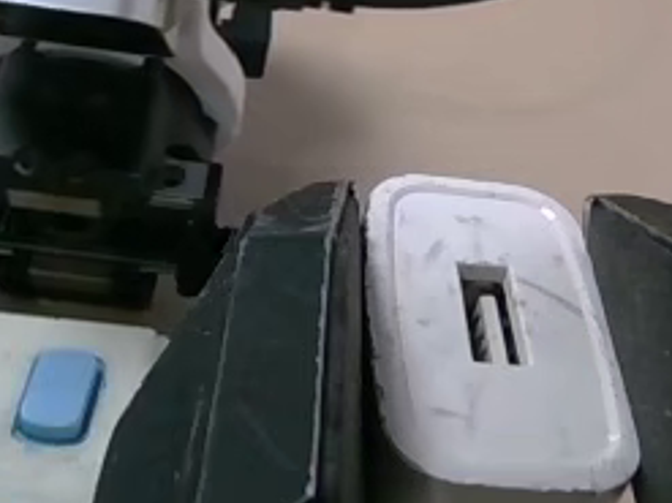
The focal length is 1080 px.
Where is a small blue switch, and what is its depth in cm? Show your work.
Pixel: (61, 395)
Edges: (25, 385), (92, 407)
Size in pixels = √((92 − 25)² + (407 − 385)²) = 71 px
Actual size ≈ 1.3 cm
Distance from the camera = focal length × actual size ÷ size in pixels = 1080 × 1.3 ÷ 71 = 19.8 cm
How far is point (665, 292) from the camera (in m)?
0.079
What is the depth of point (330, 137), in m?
0.324
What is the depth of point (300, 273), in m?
0.076
